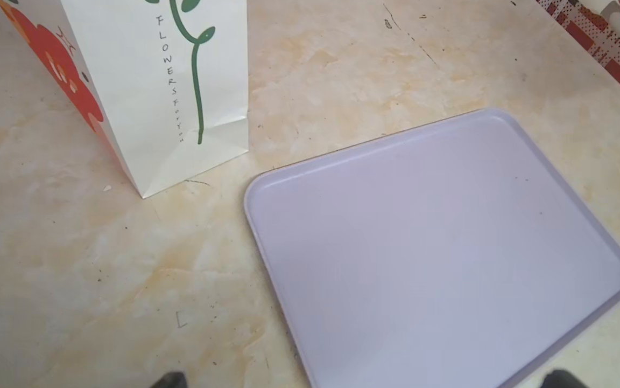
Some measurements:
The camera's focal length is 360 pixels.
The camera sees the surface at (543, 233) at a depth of 38.7 cm.
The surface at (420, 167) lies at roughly 41.7 cm from the camera.
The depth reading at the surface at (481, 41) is 57.3 cm.
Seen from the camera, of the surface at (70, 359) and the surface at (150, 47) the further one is the surface at (70, 359).
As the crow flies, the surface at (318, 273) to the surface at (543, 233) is 26.8 cm.
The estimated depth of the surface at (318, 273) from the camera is 34.0 cm.
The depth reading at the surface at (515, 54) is 56.8 cm.
